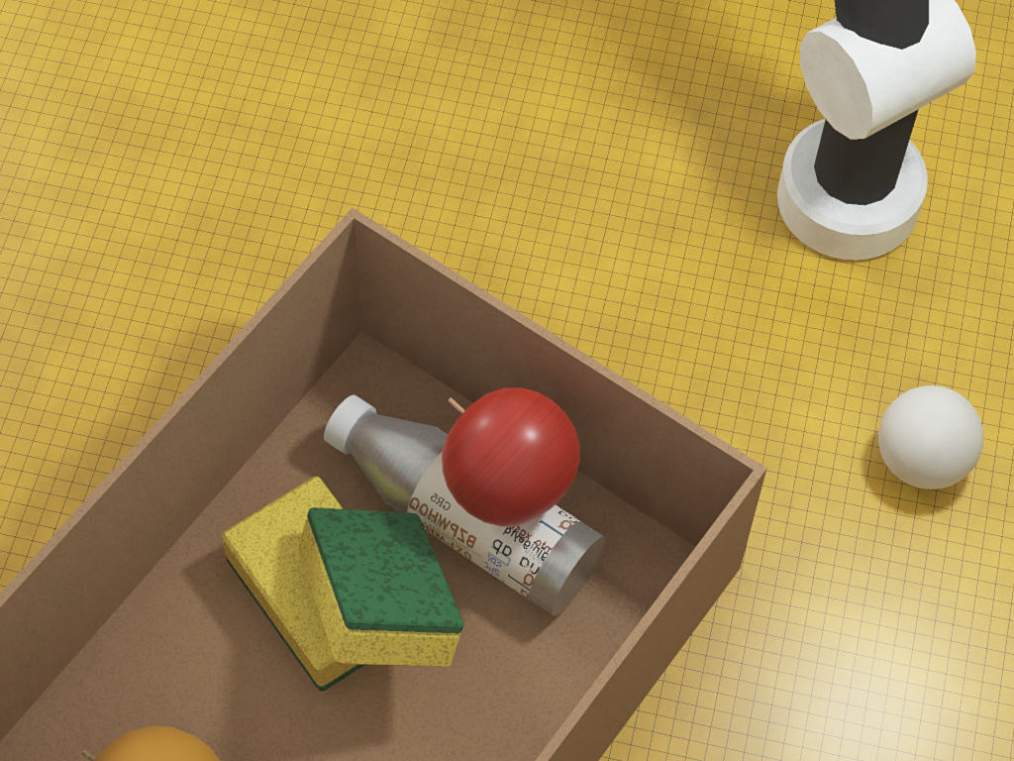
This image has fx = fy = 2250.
1. From the camera, how far is the ball seen at (931, 437), in cm? Answer in a sentence.
The distance from the camera to the ball seen at (931, 437) comes out to 120.5 centimeters.
2. Judging from the image, how far is the ball seen at (931, 437) from the bottle seen at (420, 488), in cm? Use a full sentence.
The distance of the ball seen at (931, 437) from the bottle seen at (420, 488) is about 27.4 centimeters.
3. What's the camera's distance to the sponge seen at (379, 588), in cm? Use a full sentence.
From the viewpoint of this photo, the sponge seen at (379, 588) is 112.6 centimeters away.
